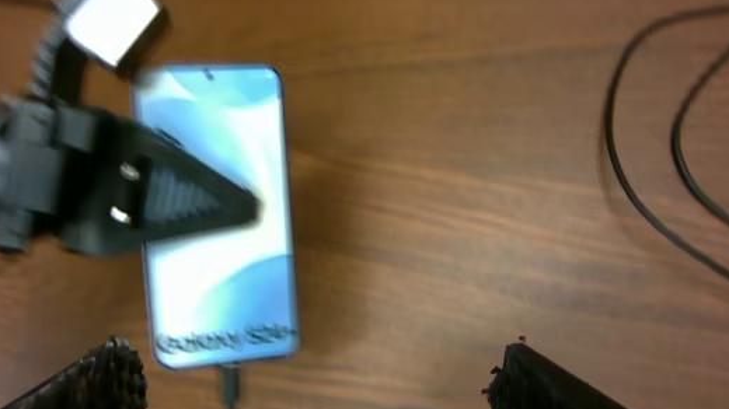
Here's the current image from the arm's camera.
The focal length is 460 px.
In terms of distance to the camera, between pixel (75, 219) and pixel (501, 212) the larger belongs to pixel (501, 212).
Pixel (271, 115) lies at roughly 0.240 m from the camera.
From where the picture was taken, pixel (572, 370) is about 0.317 m away.
